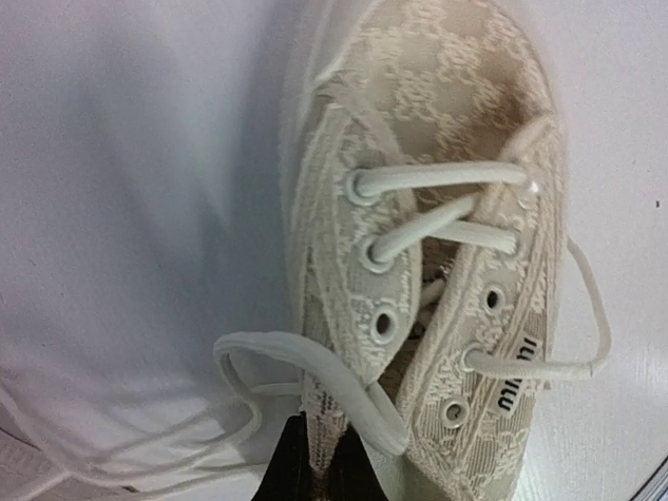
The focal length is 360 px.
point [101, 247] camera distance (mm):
115
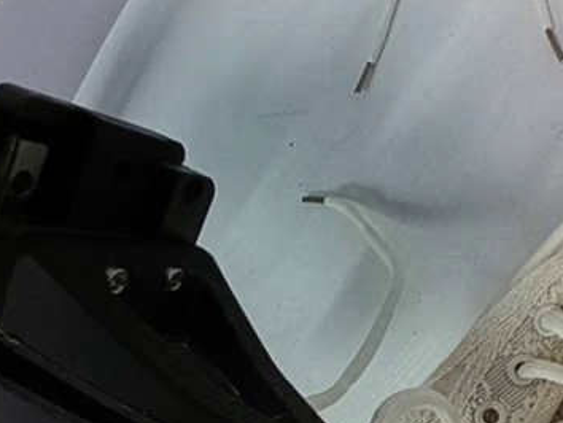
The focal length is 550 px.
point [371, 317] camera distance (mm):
239
